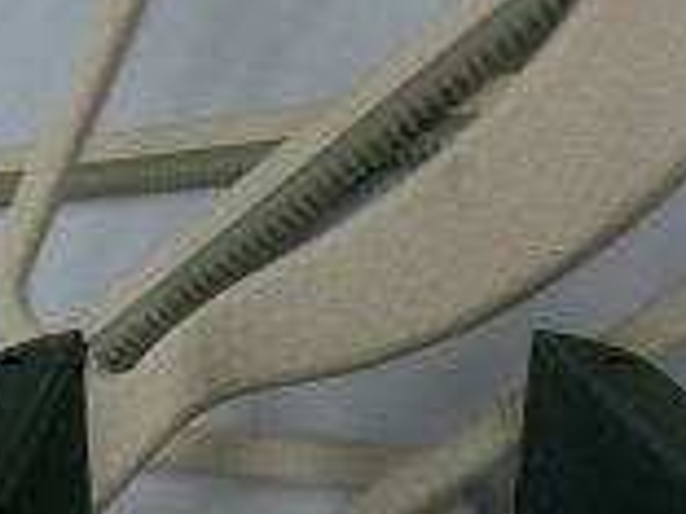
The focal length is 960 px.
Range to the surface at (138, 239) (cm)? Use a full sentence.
From where the picture was taken, the surface at (138, 239) is about 17.1 centimetres away.
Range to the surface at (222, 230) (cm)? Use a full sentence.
From where the picture was taken, the surface at (222, 230) is about 15.7 centimetres away.
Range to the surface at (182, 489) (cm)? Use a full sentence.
From where the picture was taken, the surface at (182, 489) is about 14.6 centimetres away.
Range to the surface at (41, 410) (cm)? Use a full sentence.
From where the picture was taken, the surface at (41, 410) is about 8.2 centimetres away.
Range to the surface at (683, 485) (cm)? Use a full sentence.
From where the picture was taken, the surface at (683, 485) is about 7.1 centimetres away.
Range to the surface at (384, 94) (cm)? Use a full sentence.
From where the picture was taken, the surface at (384, 94) is about 15.4 centimetres away.
